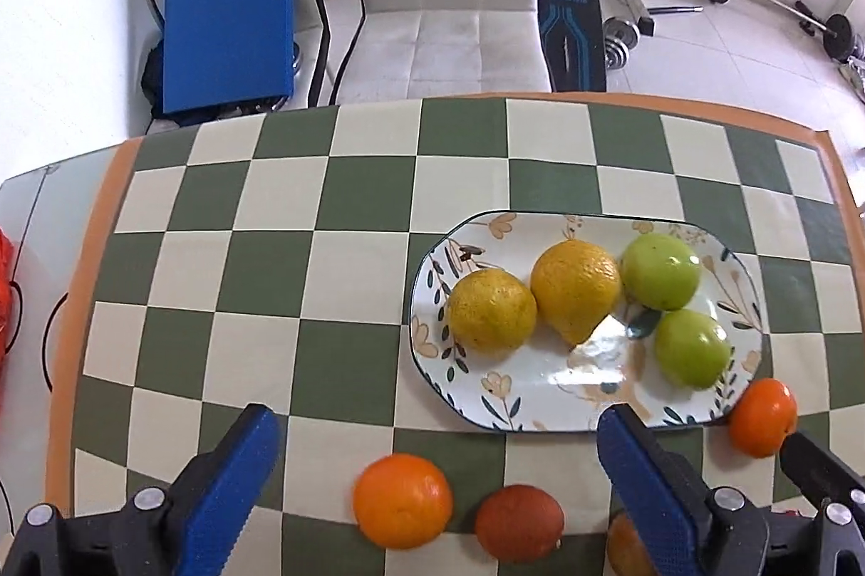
Do you know how wide the small lemon seen at (489,313) is? No need to be exact. Write numbers in words. fifty-six millimetres
Depth check: which is nearer the camera, the plate or the bright orange seen at (402,500)? the bright orange
